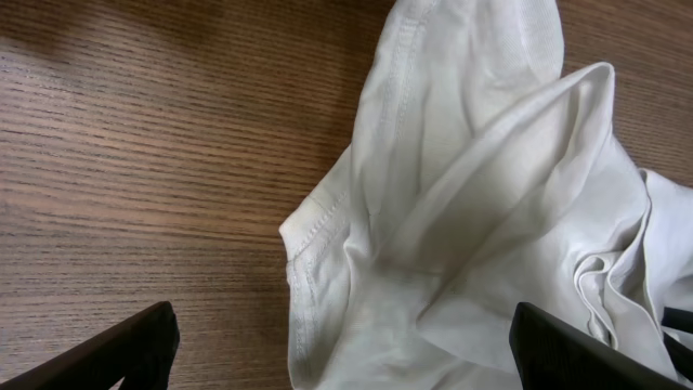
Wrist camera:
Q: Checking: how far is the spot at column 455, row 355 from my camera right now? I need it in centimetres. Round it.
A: 16 cm
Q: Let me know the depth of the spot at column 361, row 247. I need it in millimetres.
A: 150 mm
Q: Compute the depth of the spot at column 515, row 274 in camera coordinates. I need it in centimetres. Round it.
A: 16 cm
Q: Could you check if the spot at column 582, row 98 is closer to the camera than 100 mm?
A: no
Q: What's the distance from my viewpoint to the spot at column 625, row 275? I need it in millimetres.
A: 182 mm
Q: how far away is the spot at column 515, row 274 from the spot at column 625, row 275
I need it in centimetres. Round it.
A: 8 cm
